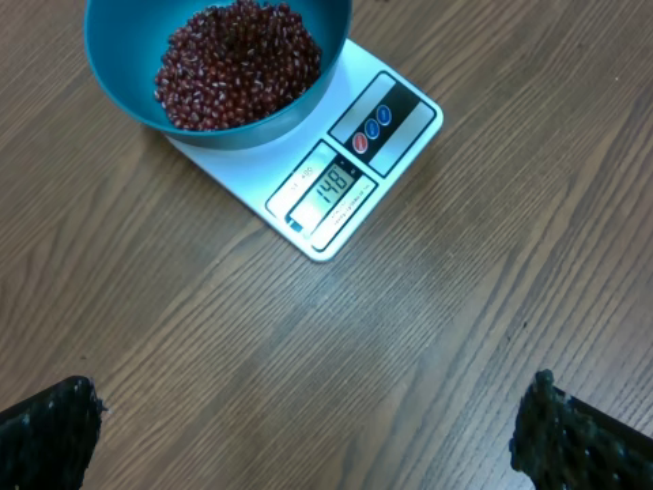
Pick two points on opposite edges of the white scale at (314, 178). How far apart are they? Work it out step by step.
Real span ≈ 15.1 cm
Opposite edges: (247, 205), (372, 55)
Apparent span = √((372 - 247)² + (205 - 55)²) = 195 px
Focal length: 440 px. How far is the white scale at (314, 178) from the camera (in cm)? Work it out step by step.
Depth = focal length · real span / apparent span = 440 · 15.1 / 195 = 34.1 cm
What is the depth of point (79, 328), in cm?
33.9
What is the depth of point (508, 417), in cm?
30.3
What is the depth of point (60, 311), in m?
0.343
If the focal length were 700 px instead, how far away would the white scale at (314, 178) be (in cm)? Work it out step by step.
Depth = focal length · real span / apparent span = 700 · 15.1 / 195 = 54.2 cm
